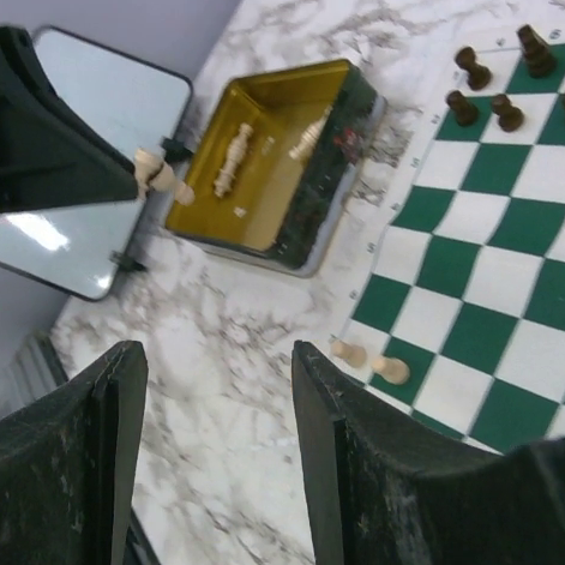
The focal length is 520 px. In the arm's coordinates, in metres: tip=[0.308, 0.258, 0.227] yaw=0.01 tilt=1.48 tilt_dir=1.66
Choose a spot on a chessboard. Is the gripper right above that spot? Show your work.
Chessboard: at (545, 284)
Spot straight below the gripper: (495, 475)
Offset right in the image ≈ 0.055 m
Offset up in the image ≈ 0.094 m
Image right, in the arm's axes = (cos(yaw), sin(yaw)) = (cos(0.01), sin(0.01)) = (1.000, 0.010)
Image up, in the arm's axes = (-sin(yaw), cos(yaw)) = (-0.010, 1.000)
Move = offset right · image right + offset up · image up = 0.055 · (1.000, 0.010) + 0.094 · (-0.010, 1.000) = (0.054, 0.095) m
New position = tip + move = (0.308, 0.258) + (0.054, 0.095) = (0.362, 0.353) m
Length of the move = √(0.054² + 0.095²) = 0.109 m
Lined up (within 0.02 m)? 0.109 ≥ 0.02, so no
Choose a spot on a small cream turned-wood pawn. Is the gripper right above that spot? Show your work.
Small cream turned-wood pawn: at (390, 366)
Spot straight below the gripper: (495, 475)
Offset right in the image ≈ -0.039 m
Offset up in the image ≈ 0.069 m
Image right, in the arm's axes = (cos(yaw), sin(yaw)) = (cos(0.01), sin(0.01)) = (1.000, 0.010)
Image up, in the arm's axes = (-sin(yaw), cos(yaw)) = (-0.010, 1.000)
Move = offset right · image right + offset up · image up = -0.039 · (1.000, 0.010) + 0.069 · (-0.010, 1.000) = (-0.040, 0.069) m
New position = tip + move = (0.308, 0.258) + (-0.040, 0.069) = (0.268, 0.327) m
Length of the move = √((-0.040)² + 0.069²) = 0.080 m
Lined up (within 0.02 m)? 0.080 ≥ 0.02, so no
